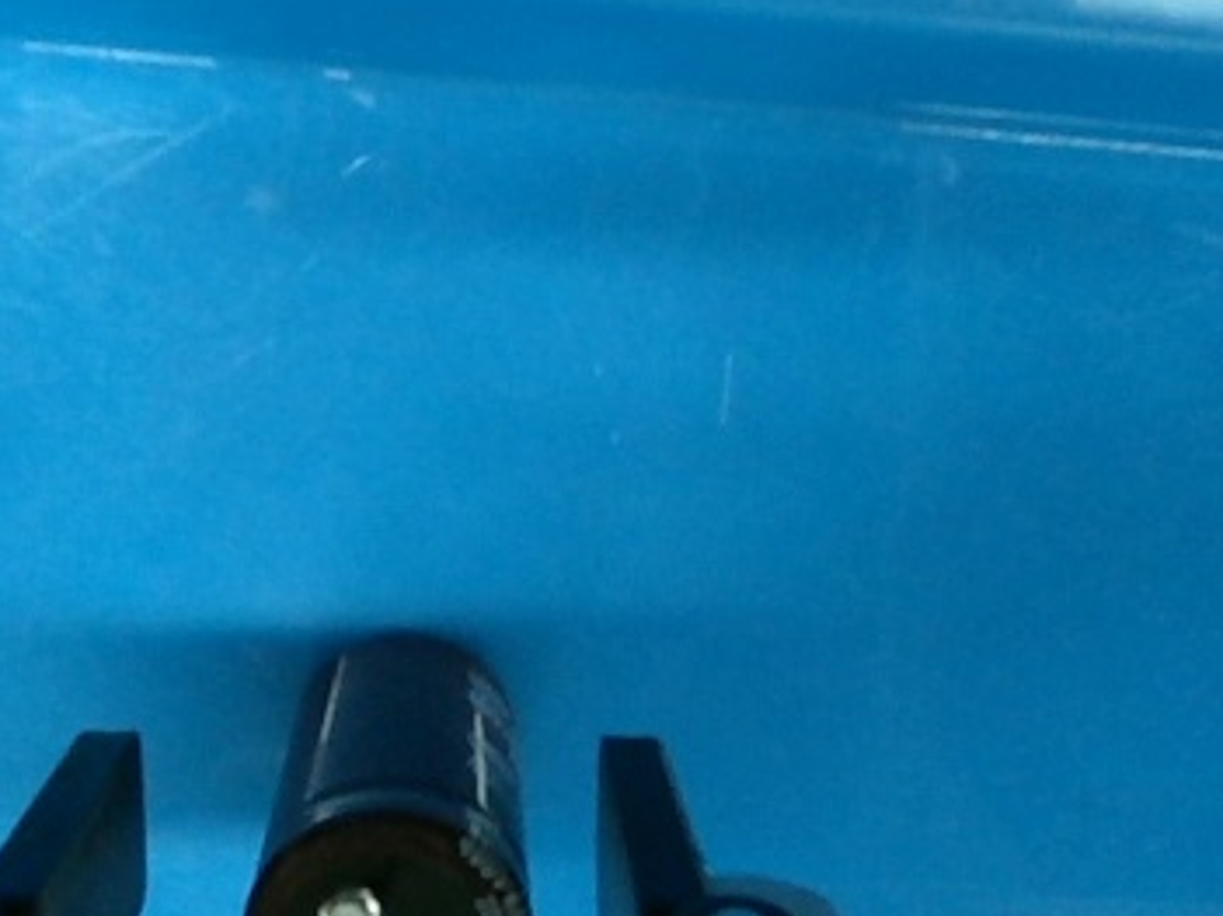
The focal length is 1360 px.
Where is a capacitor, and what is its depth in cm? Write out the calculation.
Pixel: (388, 879)
Opposite edges: (266, 848), (524, 848)
Size in pixels = 524 − 266 = 258 px
Real size ≈ 2.6 cm
Distance from the camera = focal length × real size / size in pixels = 1360 × 2.6 / 258 = 13.7 cm
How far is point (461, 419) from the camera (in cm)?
17.4
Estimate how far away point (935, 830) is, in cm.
18.6
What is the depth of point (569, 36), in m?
0.151
